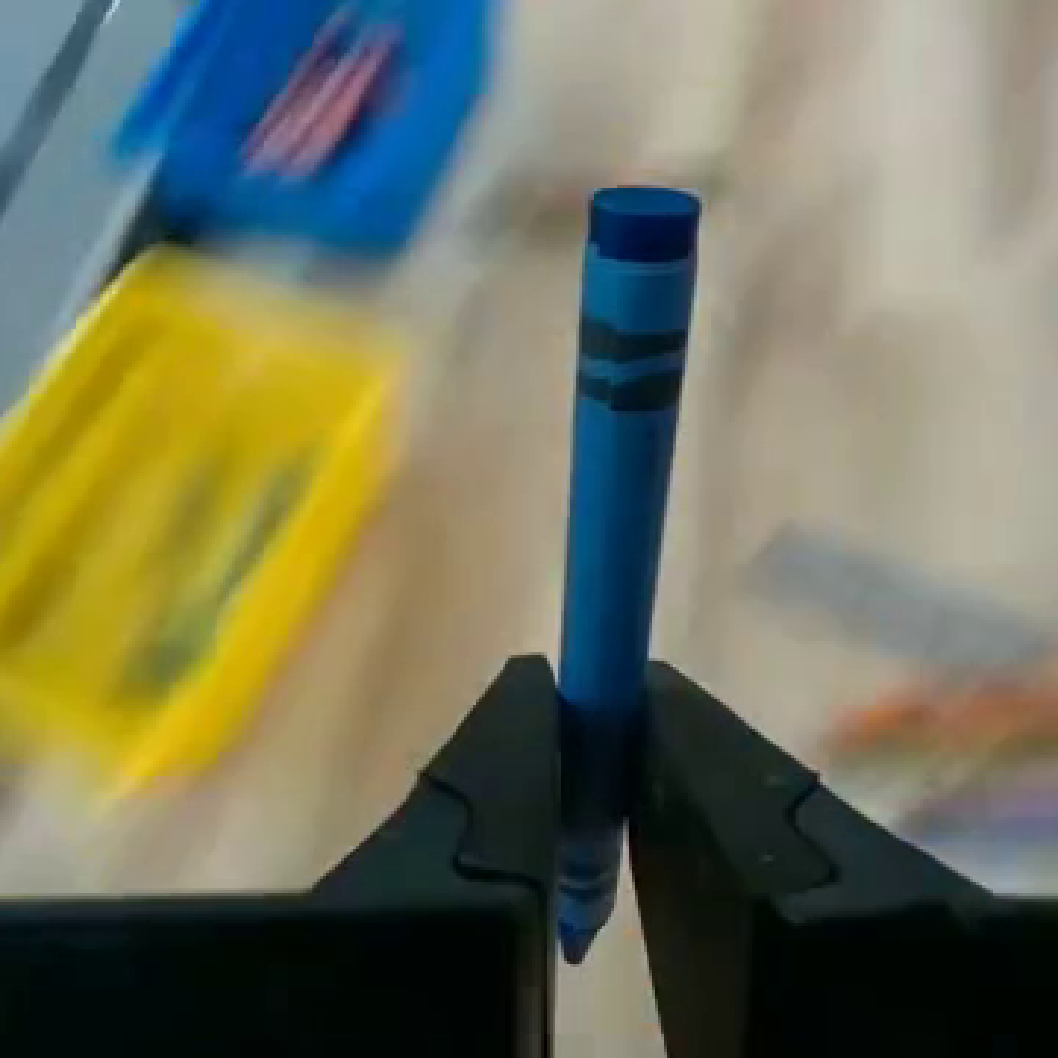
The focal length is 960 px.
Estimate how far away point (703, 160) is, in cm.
38.3
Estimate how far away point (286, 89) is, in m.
0.420
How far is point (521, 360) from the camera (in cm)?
35.7
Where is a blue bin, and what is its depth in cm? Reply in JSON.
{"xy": [354, 207], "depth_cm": 34.3}
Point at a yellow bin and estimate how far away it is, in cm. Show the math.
Position in the image: (83, 615)
Opposite edges: (3, 424), (303, 625)
Apparent size = sqrt((303 - 3)**2 + (625 - 424)**2) = 361 px
Actual size ~ 11.7 cm
Distance = focal length * actual size / apparent size = 960 * 11.7 / 361 = 31.1 cm
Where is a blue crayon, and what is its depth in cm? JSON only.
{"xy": [639, 248], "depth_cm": 6.8}
